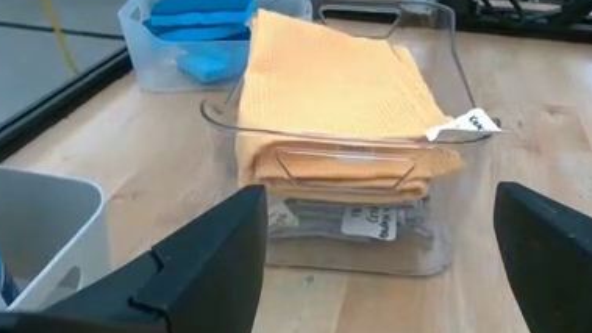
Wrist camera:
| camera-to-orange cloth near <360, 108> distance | 314 mm |
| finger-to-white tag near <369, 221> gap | 182 mm |
